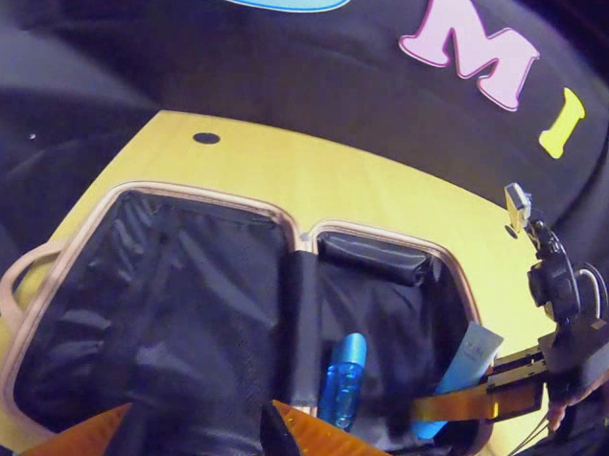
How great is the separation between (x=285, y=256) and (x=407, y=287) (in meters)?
0.210

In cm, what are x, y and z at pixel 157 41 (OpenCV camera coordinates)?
(-23.9, -44.1, 45.9)

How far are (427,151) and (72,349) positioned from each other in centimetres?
81.4

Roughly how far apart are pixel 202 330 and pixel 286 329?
0.075m

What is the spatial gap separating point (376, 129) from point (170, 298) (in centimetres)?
62.0

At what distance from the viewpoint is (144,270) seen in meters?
0.265

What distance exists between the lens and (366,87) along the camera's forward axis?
0.579 metres

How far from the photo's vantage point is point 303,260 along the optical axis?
1.034 feet

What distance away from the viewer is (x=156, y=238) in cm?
30.0

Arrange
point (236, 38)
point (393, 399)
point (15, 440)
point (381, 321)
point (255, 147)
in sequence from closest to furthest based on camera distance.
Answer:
point (15, 440)
point (393, 399)
point (381, 321)
point (236, 38)
point (255, 147)

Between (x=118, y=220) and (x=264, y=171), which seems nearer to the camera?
(x=118, y=220)

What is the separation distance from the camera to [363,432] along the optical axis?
0.248 meters

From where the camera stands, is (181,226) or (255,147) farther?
(255,147)

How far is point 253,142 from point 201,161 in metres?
0.144

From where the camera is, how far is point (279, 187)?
52.2 cm

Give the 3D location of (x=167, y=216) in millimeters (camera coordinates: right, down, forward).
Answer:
(-156, -17, 328)

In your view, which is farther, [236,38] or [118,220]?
[236,38]

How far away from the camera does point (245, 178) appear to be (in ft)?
1.687

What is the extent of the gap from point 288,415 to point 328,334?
22.3 centimetres

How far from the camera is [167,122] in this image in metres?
0.620

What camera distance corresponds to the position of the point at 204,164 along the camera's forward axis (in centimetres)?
52.0

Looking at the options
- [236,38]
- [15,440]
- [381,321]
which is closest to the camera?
[15,440]

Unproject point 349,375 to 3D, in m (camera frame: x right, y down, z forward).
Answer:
(0.054, 0.158, 0.271)
